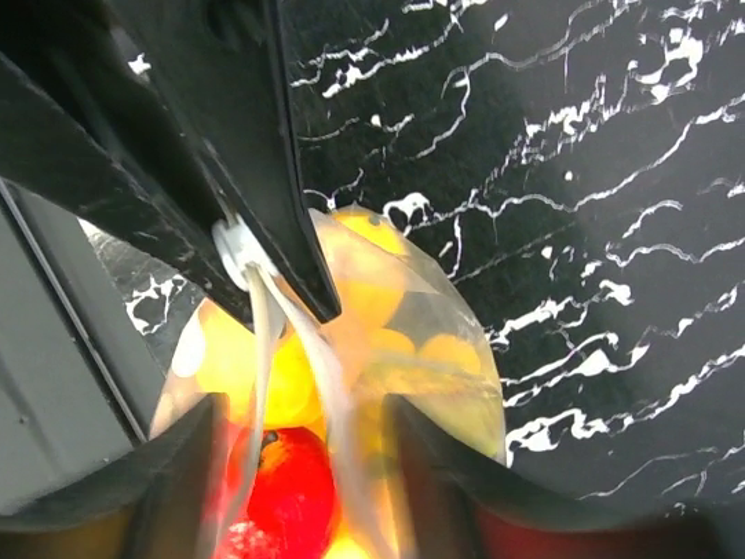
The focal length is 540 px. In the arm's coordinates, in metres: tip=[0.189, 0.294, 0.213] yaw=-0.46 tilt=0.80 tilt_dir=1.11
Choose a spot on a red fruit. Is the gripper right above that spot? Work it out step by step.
Red fruit: at (271, 550)
Spot straight below the gripper: (309, 344)
Offset right in the picture ≈ -0.014 m
Offset up in the picture ≈ -0.065 m
Picture right, in the arm's axes = (cos(yaw), sin(yaw)) = (cos(-0.46), sin(-0.46)) = (0.896, -0.444)
Picture up, in the arm's axes = (-sin(yaw), cos(yaw)) = (0.444, 0.896)
Move = offset right × picture right + offset up × picture up = -0.014 × (0.896, -0.444) + (-0.065) × (0.444, 0.896) = (-0.041, -0.052) m
Goal = tip + move = (0.189, 0.294) + (-0.041, -0.052) = (0.148, 0.242) m
Length of the move = √((-0.041)² + (-0.052)²) = 0.066 m
Lined up (within 0.02 m)? 0.066 ≥ 0.02, so no
